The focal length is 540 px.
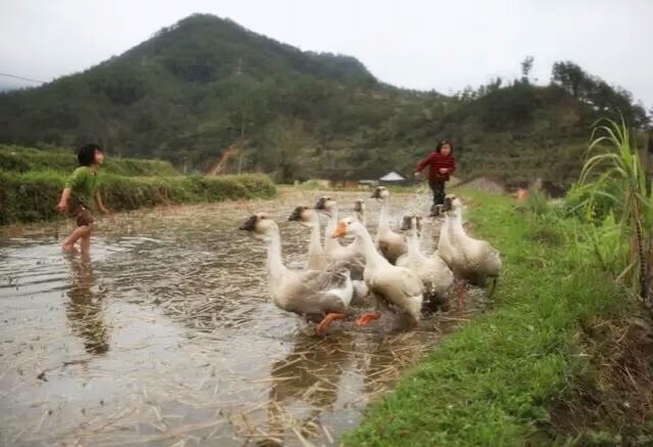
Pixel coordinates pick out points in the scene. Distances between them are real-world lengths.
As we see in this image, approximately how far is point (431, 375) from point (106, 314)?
379 centimetres

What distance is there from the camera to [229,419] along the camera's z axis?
12.2 feet

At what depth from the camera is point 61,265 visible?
28.5 feet

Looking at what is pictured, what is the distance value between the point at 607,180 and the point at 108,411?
210 inches

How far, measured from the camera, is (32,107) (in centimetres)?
5975

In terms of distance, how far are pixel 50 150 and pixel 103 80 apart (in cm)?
5056

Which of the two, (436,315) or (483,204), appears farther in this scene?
(483,204)

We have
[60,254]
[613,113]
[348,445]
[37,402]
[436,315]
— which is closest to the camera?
[348,445]

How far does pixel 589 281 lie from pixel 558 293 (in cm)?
32

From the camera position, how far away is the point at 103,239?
1177cm

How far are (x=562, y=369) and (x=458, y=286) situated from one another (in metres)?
2.97

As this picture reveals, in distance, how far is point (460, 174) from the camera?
213 feet

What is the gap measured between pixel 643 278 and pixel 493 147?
231 feet

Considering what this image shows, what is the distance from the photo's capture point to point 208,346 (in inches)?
204

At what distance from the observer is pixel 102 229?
13.5 m

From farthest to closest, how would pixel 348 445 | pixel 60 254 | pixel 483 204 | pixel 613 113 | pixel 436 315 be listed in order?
pixel 613 113
pixel 483 204
pixel 60 254
pixel 436 315
pixel 348 445

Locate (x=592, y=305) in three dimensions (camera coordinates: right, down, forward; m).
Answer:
(2.53, 0.78, 5.16)

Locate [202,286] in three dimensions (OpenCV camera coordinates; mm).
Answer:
(-1712, 877, 7512)

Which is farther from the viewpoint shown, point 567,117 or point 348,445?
point 567,117

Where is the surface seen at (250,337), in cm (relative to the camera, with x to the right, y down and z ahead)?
(-76, 114, 546)

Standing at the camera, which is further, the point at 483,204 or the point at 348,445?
the point at 483,204

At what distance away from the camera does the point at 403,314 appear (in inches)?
247

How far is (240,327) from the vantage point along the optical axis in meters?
5.75
